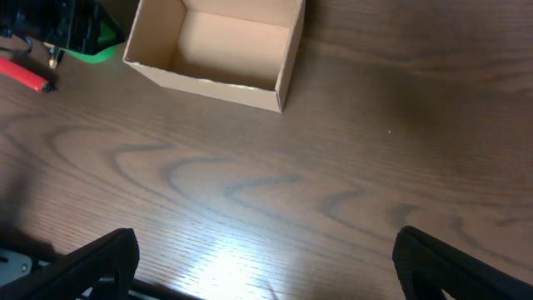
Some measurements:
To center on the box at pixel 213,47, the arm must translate left.
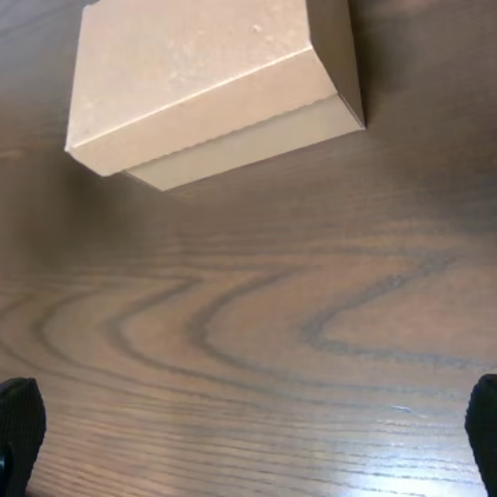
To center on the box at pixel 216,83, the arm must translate left.
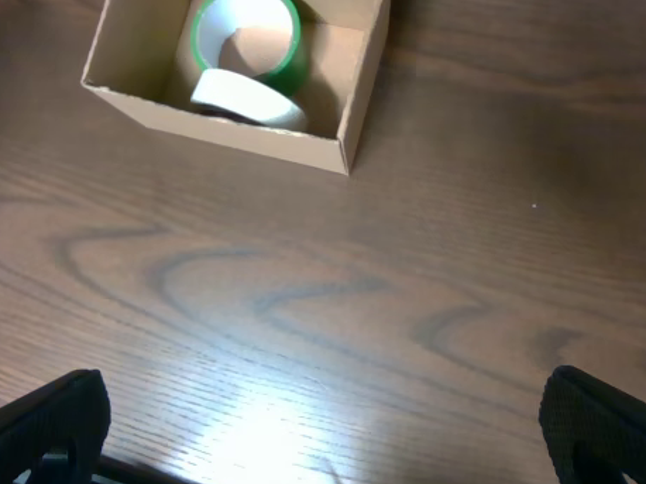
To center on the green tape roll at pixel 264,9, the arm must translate left.
